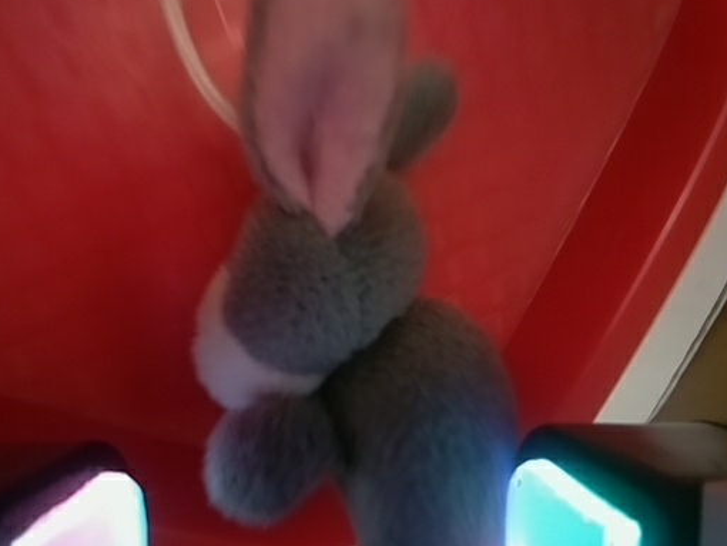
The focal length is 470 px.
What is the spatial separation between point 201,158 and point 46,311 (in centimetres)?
3.9

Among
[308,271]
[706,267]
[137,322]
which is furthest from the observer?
[706,267]

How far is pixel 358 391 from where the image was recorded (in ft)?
0.202

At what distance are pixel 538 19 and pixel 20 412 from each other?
0.123 meters

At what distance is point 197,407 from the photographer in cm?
9.1

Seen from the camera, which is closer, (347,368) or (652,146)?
(347,368)

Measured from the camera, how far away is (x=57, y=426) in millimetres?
80

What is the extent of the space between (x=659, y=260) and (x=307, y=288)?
3.05 inches

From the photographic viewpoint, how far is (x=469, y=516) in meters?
0.059

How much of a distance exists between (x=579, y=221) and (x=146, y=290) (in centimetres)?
9.2

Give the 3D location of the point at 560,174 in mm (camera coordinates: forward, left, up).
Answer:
(104, -42, 21)

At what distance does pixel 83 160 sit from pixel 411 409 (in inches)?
2.55

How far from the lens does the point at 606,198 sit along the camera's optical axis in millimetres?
106

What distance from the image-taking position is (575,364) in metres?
0.102

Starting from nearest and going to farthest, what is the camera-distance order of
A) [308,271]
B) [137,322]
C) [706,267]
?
[308,271] → [137,322] → [706,267]

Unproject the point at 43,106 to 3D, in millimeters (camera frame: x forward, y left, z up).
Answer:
(69, 50, 27)

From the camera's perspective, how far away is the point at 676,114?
0.101 m

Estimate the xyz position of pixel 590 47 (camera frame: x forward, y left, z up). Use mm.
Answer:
(99, -46, 46)

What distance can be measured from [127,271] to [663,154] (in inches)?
4.27

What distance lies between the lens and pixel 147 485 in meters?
0.083

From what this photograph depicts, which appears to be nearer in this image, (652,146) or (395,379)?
(395,379)

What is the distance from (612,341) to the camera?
0.329 feet

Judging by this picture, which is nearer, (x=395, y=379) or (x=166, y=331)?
(x=395, y=379)
